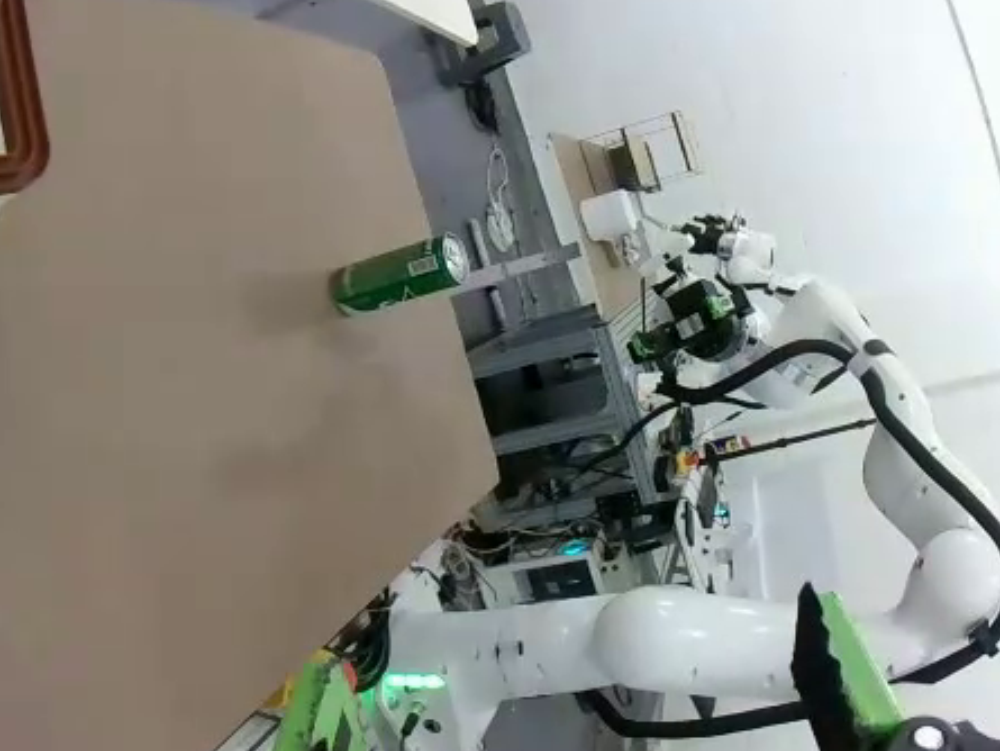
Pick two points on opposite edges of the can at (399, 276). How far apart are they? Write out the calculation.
True size ≈ 5.3 cm
Endpoints: (394, 250), (405, 302)
Size in pixels = sqrt((405 - 394)^2 + (302 - 250)^2) = 53 px
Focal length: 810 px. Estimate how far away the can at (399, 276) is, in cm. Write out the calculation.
Distance = focal length * true size / size in pixels = 810 * 5.3 / 53 = 81.0 cm
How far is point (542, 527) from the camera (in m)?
3.01
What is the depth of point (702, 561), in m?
2.78
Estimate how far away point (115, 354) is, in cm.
51.8
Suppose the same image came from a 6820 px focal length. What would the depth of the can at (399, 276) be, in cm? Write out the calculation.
Distance = focal length * true size / size in pixels = 6820 * 5.3 / 53 = 682.0 cm
